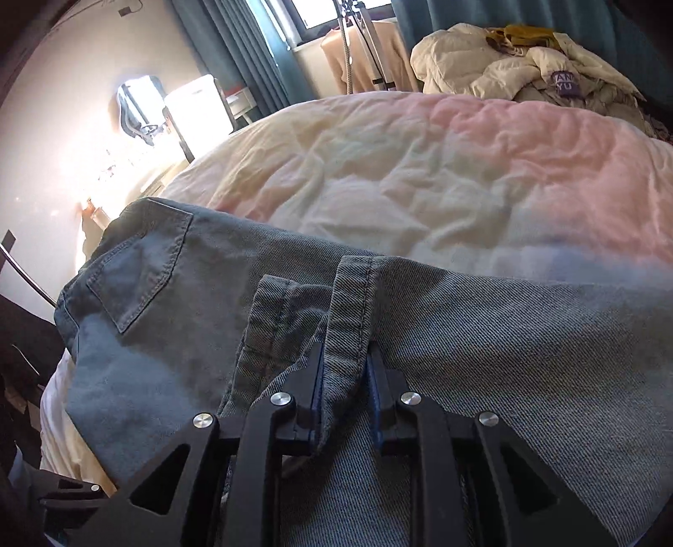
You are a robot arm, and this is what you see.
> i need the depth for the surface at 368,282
12.4 centimeters
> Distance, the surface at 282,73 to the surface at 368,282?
154.7 centimeters
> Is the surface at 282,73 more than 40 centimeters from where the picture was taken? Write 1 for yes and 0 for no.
1
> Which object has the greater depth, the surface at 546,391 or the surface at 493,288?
The surface at 493,288
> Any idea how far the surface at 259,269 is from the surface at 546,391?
17.9 centimeters
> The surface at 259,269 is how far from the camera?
16.8 centimeters
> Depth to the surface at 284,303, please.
13.6 centimeters
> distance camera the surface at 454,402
9.8 centimeters
